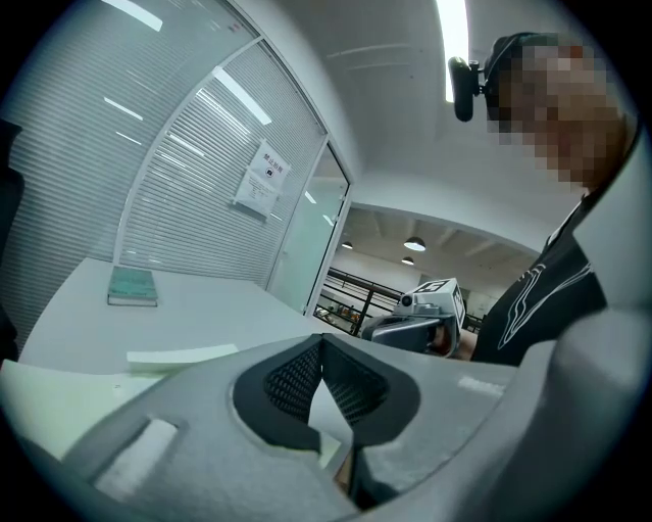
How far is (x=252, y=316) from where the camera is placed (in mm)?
608

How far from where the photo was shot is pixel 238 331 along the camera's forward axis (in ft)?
1.525

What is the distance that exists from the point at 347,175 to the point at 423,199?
1186mm

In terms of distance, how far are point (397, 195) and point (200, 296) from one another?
2.522m

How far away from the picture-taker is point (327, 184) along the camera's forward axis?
1.801 m

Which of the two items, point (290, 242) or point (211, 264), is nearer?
point (211, 264)

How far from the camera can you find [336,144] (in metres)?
1.572

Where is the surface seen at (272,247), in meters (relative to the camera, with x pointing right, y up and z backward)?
(-0.457, 0.114, -1.283)

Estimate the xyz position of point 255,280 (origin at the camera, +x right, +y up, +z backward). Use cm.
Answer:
(-58.3, -16.2, -120.8)

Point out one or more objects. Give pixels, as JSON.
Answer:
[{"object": "folder", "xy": [180, 357]}]

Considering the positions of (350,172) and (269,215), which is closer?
(269,215)

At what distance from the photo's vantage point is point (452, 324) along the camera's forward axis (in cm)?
15.6

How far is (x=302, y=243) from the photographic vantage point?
5.520 feet

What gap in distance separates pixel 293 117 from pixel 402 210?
1810 millimetres

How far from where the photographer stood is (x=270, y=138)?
0.916 metres

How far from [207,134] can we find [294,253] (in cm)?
125.2

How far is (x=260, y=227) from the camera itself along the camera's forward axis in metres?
1.113

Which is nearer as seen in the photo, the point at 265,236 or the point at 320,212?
the point at 265,236
